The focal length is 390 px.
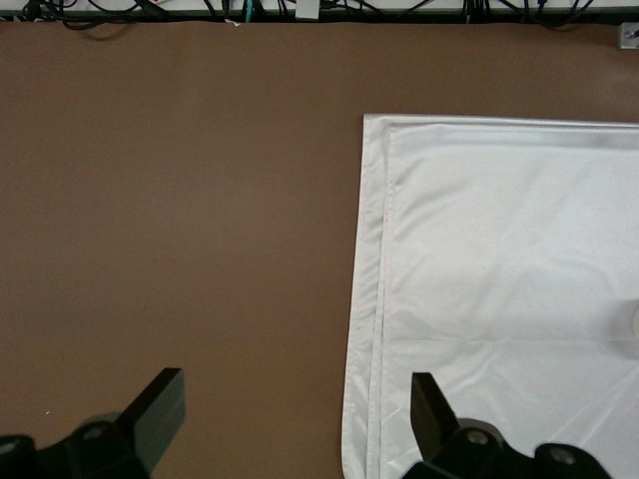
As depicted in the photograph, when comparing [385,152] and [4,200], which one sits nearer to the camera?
[385,152]

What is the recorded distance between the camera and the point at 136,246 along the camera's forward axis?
2.177 ft

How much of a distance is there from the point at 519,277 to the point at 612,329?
170mm

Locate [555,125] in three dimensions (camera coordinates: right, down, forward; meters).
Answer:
(0.375, -0.191, 0.618)

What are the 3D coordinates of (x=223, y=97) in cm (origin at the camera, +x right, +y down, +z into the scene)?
(-16.8, -24.8, 65.3)

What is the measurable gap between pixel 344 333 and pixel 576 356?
37.7cm

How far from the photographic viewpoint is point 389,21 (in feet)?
2.132

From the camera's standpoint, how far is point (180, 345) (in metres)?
0.661

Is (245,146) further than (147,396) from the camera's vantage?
Yes

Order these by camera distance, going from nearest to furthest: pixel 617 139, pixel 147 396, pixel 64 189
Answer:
pixel 147 396
pixel 617 139
pixel 64 189

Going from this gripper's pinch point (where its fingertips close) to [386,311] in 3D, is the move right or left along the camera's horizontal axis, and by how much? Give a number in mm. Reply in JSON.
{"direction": "right", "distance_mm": 116}

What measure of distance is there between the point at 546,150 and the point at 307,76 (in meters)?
0.409

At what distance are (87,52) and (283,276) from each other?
0.517m

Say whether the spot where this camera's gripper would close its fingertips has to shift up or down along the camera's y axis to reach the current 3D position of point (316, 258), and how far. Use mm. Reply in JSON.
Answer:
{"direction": "up", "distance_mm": 37}

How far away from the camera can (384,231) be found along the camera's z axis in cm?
63.6

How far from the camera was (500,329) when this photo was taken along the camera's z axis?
2.061ft

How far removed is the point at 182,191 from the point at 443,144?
443 mm

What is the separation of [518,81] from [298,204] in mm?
411

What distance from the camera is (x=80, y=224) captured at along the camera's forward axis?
668mm

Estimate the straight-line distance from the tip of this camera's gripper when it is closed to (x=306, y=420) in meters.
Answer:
0.541

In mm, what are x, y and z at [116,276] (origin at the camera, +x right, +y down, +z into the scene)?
(-357, 57, 666)

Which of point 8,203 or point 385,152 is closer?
point 385,152

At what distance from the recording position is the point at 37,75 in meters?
0.670

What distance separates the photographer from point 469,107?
629 millimetres

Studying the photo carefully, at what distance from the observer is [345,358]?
25.42 inches

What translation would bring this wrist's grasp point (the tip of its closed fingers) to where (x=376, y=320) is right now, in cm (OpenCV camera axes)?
(10.0, 6.5, 47.5)

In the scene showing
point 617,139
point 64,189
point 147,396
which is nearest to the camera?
point 147,396
